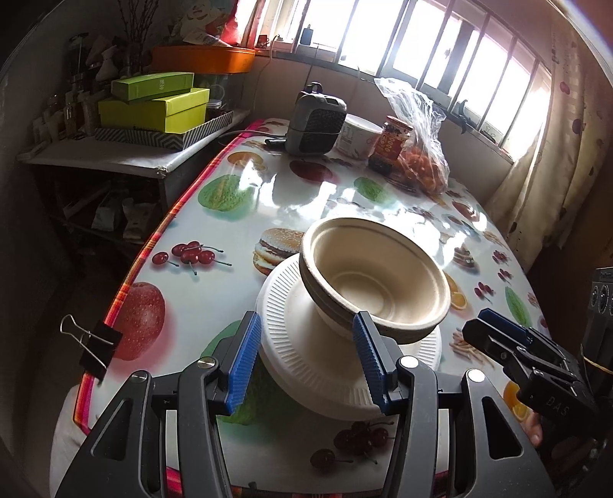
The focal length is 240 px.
Using depth, how far is point (277, 167) from point (422, 287)? Report lengths in inches. Roughly is fine. Return JSON.
Answer:
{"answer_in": 12}
Compute the depth of point (303, 210) in camera coordinates. Report lengths in inches. Roughly is fine. Return JSON.
Answer:
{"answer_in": 13}
What is the distance between the camera and point (422, 287)? Report lengths in inches. Roughly is fine. Return JSON.
Answer:
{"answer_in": 8}
Quick one: depth of point (392, 129)? Report lengths in inches. Roughly is fine. Return JSON.
Answer:
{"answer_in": 17}
how far away is point (192, 276) from the camera in this shot
Report lengths in inches. Roughly is fine. Return JSON.
Answer:
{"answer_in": 8}
Check the photo: how much farther is point (175, 164) than point (342, 263)? Report lengths in inches. Roughly is fine. Return JSON.
Answer:
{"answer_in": 6}
